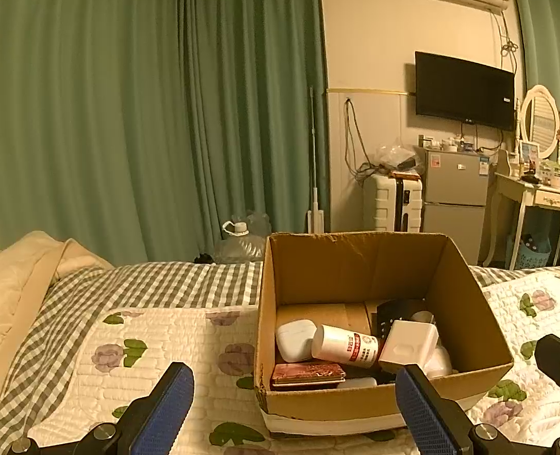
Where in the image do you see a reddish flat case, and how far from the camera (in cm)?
(307, 374), 26.6 cm

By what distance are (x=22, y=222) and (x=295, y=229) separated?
1.781 meters

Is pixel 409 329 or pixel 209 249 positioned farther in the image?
pixel 209 249

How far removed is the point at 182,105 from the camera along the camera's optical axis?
6.523 feet

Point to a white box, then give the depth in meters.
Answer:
[409, 343], 0.282 meters

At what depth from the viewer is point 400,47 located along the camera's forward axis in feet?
5.767

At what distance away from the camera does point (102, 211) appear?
3.963 feet

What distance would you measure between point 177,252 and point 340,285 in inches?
65.19

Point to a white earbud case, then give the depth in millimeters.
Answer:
[295,339], 329 millimeters

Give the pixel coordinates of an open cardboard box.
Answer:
(475, 292)

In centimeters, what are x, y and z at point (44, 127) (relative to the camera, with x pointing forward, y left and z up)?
(89.0, 85.0, 41.0)

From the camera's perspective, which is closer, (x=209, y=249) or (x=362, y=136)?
(x=362, y=136)

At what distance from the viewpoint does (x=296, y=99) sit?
2.033 meters

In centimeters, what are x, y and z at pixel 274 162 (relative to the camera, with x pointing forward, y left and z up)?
(214.0, 4.2, 44.6)

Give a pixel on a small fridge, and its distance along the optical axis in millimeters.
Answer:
(457, 194), 1606 millimeters

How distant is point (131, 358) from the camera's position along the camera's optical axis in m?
0.325

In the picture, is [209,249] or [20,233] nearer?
[20,233]

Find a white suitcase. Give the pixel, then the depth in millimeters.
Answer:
[392, 201], 1644 millimeters

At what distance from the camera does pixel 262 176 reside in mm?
2223

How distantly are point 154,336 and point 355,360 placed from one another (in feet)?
0.805

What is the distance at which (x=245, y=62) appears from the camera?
1.979 meters

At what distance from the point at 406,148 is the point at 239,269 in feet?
5.057

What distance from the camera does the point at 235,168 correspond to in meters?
2.207
